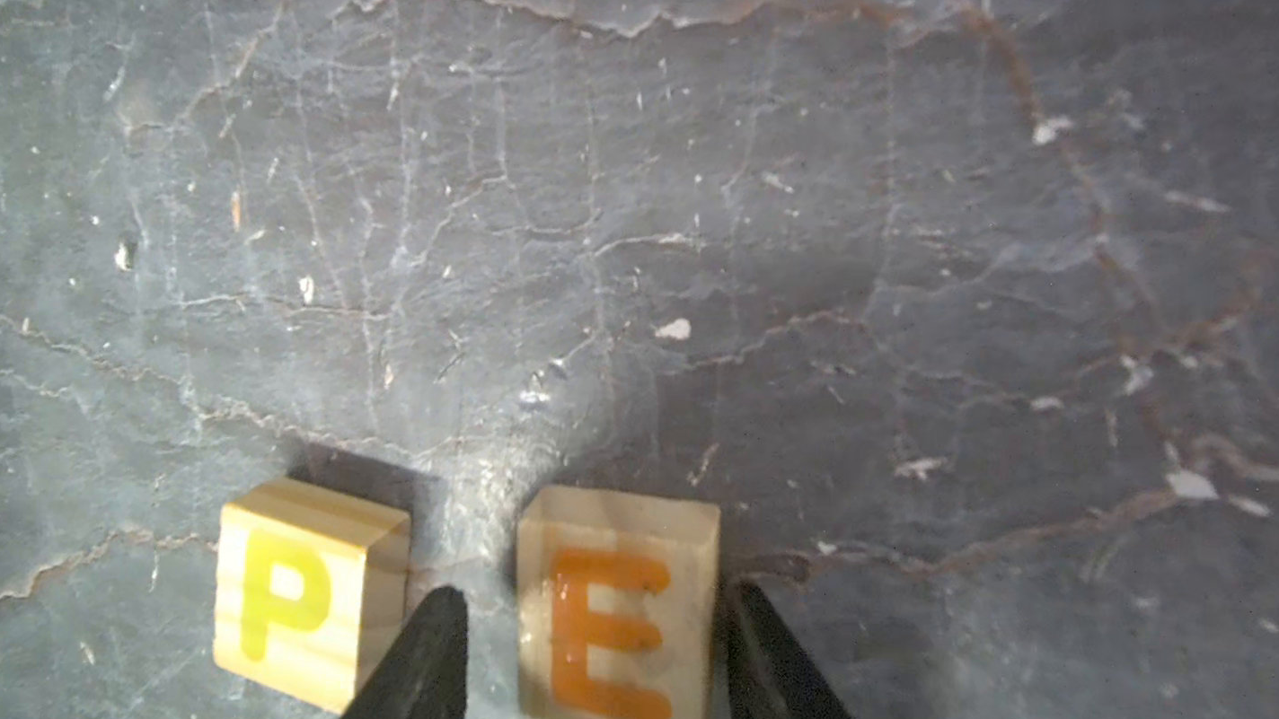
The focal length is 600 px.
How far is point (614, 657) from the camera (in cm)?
8.9
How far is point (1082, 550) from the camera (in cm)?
8.5
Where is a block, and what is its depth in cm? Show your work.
Pixel: (616, 556)
Endpoints: (519, 613), (711, 626)
Apparent size = sqrt((711 - 519)^2 + (626 - 613)^2) = 192 px
Actual size ≈ 2.9 cm
Depth = focal length * actual size / apparent size = 600 * 2.9 / 192 = 9.1 cm
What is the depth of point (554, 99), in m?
0.101
